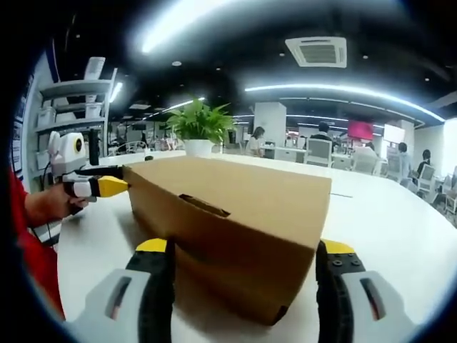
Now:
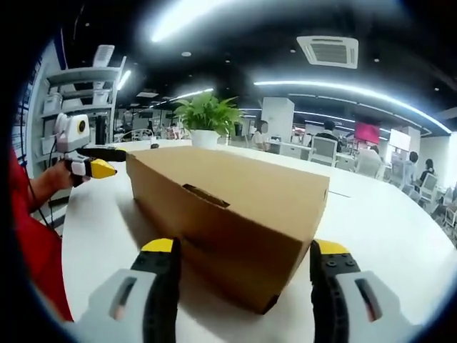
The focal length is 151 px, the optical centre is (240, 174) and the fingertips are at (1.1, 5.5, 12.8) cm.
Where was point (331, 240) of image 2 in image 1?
[336, 240]
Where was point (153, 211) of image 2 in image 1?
[151, 222]
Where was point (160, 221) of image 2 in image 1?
[158, 232]
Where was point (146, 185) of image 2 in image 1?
[142, 197]
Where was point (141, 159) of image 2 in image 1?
[136, 171]
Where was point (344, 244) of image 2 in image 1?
[349, 244]
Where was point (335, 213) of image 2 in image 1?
[337, 213]
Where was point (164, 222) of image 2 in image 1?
[162, 233]
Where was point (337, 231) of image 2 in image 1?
[343, 232]
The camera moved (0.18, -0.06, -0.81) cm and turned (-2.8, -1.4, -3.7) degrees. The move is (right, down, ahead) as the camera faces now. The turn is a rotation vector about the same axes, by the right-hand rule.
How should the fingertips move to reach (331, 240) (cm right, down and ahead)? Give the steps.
In image 1: (336, 240)
Lens distortion: too large to triangulate
Estimated depth ≈ 18.7 cm
Right of the camera ≈ 14.3 cm
Down from the camera ≈ 10.3 cm
From the fingertips = (right, down, depth) - fingertips = (14.3, 10.3, 18.7) - (1.1, 5.5, 12.8) = (13.2, 4.8, 5.9) cm
Would the fingertips close on that exact spot? no
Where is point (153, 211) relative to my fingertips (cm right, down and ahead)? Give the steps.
In image 1: (151, 222)
Lens distortion: too large to triangulate
Estimated depth ≈ 16.2 cm
Right of the camera ≈ -10.8 cm
Down from the camera ≈ 4.6 cm
From the fingertips = (right, down, depth) - fingertips = (-10.8, 4.6, 16.2) - (1.1, 5.5, 12.8) = (-11.9, -0.9, 3.4) cm
Would the fingertips close on that exact spot? no
